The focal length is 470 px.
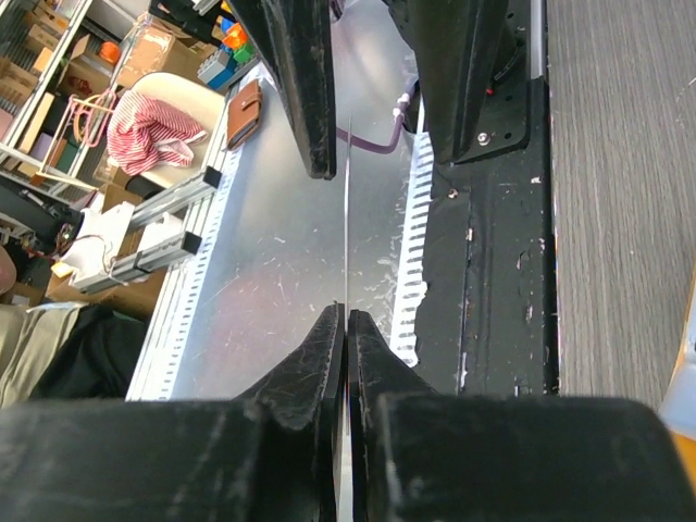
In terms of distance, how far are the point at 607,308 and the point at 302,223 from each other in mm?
342

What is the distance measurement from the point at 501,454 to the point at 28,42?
14.426 feet

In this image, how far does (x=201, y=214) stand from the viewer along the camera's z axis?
29.13 inches

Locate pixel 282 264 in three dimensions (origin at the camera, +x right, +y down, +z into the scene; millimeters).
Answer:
(-75, 4, 538)

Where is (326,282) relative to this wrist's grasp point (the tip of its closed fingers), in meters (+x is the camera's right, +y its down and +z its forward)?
(-0.020, 0.004, 0.323)

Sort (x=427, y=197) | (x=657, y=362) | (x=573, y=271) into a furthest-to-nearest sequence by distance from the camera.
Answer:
(x=427, y=197) > (x=573, y=271) > (x=657, y=362)

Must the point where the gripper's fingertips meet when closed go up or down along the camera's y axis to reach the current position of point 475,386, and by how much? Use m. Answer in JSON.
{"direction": "down", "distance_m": 0.070}

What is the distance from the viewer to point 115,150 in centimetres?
152.9

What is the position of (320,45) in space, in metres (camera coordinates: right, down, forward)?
(-0.006, -0.044, 0.096)

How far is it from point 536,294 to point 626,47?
20.4 centimetres

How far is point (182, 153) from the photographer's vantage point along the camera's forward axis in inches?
62.43

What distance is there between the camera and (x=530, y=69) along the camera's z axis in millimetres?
403

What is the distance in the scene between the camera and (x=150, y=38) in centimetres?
291.1

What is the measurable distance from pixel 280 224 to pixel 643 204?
38.9 centimetres

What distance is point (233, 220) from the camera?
66.2 centimetres

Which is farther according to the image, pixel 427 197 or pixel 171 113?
pixel 171 113

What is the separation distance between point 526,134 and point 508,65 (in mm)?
74

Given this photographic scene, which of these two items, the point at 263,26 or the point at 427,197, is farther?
the point at 427,197

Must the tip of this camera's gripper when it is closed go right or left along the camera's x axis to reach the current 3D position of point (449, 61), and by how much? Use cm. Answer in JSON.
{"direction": "right", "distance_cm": 2.4}

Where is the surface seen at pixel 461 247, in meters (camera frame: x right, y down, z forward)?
(0.091, -0.011, 0.378)

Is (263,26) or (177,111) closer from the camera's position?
(263,26)

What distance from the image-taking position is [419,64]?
12.1cm

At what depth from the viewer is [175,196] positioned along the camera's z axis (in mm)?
787

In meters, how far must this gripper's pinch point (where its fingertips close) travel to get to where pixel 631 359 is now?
0.206

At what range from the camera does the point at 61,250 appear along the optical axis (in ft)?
2.869

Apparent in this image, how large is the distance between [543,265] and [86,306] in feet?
3.162

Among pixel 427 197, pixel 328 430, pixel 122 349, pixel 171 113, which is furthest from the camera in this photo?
pixel 171 113
